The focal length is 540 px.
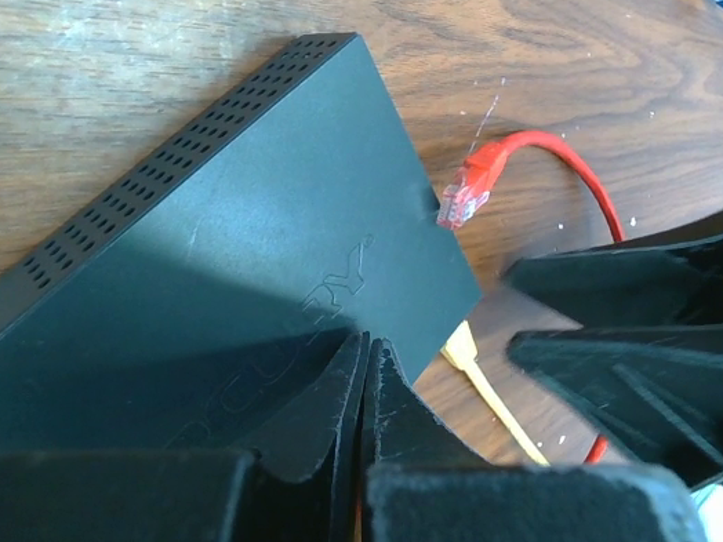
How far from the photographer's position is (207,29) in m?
0.13

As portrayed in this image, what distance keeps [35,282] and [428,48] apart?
5.10 inches

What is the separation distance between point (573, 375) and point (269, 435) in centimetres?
13.7

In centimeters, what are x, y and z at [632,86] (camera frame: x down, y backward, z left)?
(-9.5, -26.2, -13.9)

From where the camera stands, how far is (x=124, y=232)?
0.10m

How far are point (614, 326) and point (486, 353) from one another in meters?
0.06

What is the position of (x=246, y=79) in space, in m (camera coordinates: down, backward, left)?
(-0.048, -0.135, 0.029)

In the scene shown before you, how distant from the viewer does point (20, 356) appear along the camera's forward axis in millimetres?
100

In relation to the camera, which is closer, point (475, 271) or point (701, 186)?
point (475, 271)

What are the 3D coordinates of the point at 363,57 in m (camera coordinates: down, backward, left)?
(-0.051, -0.127, -0.001)

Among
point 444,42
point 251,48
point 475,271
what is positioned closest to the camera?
point 251,48

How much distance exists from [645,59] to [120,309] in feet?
0.90

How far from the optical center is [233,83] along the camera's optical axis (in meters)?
0.14

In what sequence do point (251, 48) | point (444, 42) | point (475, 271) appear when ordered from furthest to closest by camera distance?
point (475, 271)
point (444, 42)
point (251, 48)

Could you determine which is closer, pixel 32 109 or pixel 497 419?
pixel 32 109

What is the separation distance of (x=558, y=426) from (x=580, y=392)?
13.7cm

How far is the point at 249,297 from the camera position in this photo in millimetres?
126

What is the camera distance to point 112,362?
11.0 centimetres

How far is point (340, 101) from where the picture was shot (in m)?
0.13

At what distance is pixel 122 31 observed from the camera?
11.7 centimetres

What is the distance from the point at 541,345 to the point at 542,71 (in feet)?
0.37

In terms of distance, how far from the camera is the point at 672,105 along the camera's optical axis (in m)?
0.30

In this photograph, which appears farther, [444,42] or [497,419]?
[497,419]
